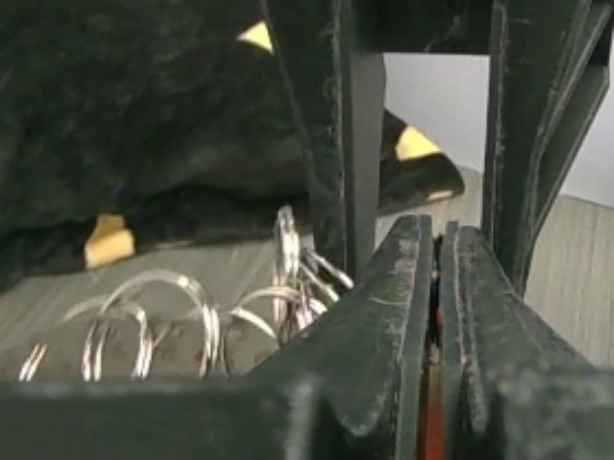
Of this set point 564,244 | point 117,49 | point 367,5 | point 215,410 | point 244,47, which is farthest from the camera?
point 564,244

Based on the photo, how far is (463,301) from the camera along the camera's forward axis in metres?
0.104

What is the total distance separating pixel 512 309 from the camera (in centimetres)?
10.0

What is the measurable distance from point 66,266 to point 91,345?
79mm

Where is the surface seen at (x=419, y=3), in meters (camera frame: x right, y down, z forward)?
(0.026, -0.052, 0.193)

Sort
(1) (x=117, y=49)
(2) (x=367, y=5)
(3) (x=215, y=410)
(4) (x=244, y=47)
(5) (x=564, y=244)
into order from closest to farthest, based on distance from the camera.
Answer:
1. (3) (x=215, y=410)
2. (2) (x=367, y=5)
3. (1) (x=117, y=49)
4. (4) (x=244, y=47)
5. (5) (x=564, y=244)

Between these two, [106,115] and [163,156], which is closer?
[106,115]

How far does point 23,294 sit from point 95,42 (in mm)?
172

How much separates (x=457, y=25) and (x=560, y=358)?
0.128m

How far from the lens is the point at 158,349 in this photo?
54.9cm

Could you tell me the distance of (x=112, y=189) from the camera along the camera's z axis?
0.572 meters

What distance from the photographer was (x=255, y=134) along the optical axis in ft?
1.955

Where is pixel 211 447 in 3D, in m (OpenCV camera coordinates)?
(-0.003, 0.008, 0.035)

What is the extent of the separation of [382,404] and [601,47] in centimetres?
14.6

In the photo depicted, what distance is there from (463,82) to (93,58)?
0.352 m

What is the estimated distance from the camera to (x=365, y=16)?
0.177m

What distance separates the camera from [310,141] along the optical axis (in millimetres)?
163

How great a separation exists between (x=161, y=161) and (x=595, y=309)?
32.0cm

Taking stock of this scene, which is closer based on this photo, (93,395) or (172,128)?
(93,395)

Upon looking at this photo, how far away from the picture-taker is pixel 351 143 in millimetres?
163

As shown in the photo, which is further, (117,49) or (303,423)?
(117,49)

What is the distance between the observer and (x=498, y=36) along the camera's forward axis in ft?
0.496

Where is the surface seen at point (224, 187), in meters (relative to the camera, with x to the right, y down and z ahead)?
(-0.056, -0.031, 0.624)
